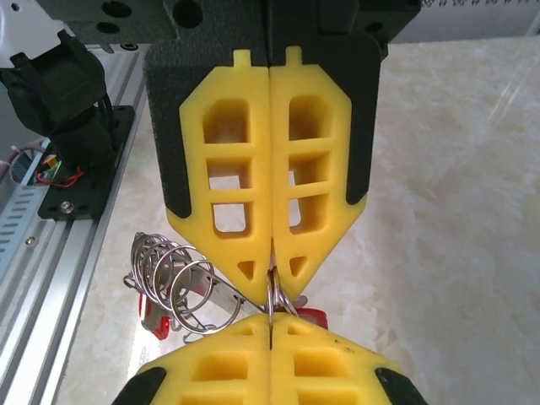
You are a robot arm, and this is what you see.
Does the surface at (183, 227) sit beyond the 3.2 centimetres mark from the camera?

Yep

Estimate depth: the surface at (340, 373). Tell me briefly.

Depth: 6.9 centimetres.

Range to the surface at (39, 130)? Tell me briefly.

Close to 33.8 centimetres.

Please report the distance between the lens and the surface at (294, 47). Tell me briefly.

7.1 centimetres from the camera.

How far apart, point to point, are the surface at (294, 47) and the surface at (183, 104)? Tell me briefly.

2.7 centimetres

Estimate depth: the surface at (183, 104). Answer in a sentence.

That's 7.1 centimetres.

How much larger is the depth of the surface at (458, 158) than that of the surface at (204, 148)? Tell me briefly.

33.7 centimetres farther.

